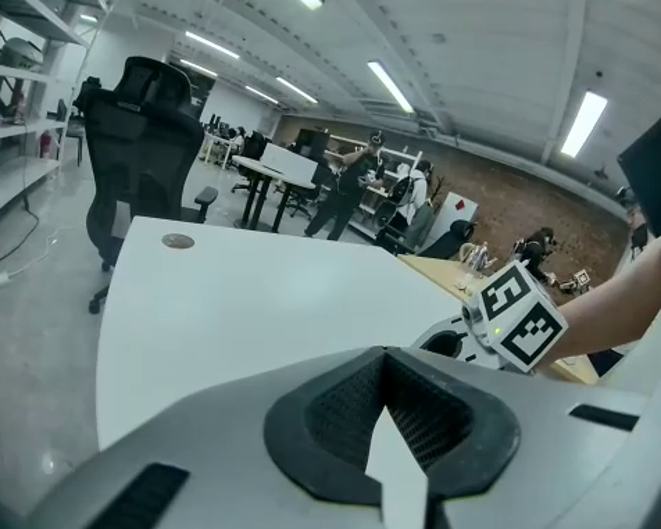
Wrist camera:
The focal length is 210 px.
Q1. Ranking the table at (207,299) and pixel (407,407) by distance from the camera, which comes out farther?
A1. The table at (207,299) is the farther one.

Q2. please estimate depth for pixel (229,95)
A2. That's 432 cm.

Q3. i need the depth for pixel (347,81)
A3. 337 cm.

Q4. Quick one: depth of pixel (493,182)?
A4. The depth is 283 cm.

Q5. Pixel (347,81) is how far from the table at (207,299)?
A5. About 485 cm apart.

